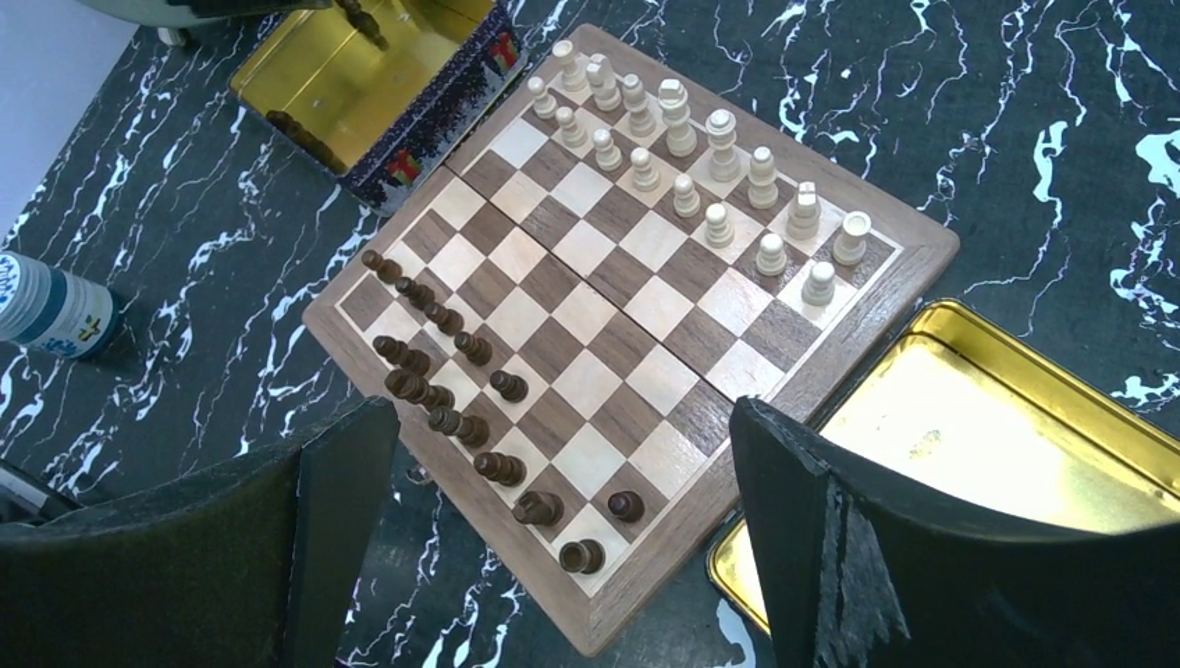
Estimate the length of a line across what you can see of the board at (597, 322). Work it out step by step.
True span: about 28.4 cm
Edges: (443, 491), (775, 131)
Span in pixels = sqrt((775 - 443)^2 + (491 - 131)^2) = 490 px
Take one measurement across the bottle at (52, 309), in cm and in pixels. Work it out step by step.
True span: about 6.2 cm
Edges: (40, 350), (64, 271)
Span in pixels = sqrt((64 - 40)^2 + (350 - 271)^2) = 83 px
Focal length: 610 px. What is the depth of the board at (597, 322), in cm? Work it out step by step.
Depth = focal length * true span / span in pixels = 610 * 28.4 / 490 = 35.4 cm
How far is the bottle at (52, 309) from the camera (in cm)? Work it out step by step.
Depth = focal length * true span / span in pixels = 610 * 6.2 / 83 = 45.6 cm
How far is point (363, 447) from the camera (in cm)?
12.8
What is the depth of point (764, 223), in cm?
33.8
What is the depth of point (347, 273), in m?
0.407
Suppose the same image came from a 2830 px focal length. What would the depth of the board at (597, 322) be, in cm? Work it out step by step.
Depth = focal length * true span / span in pixels = 2830 * 28.4 / 490 = 164.0 cm
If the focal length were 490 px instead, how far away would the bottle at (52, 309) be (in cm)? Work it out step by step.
Depth = focal length * true span / span in pixels = 490 * 6.2 / 83 = 36.6 cm
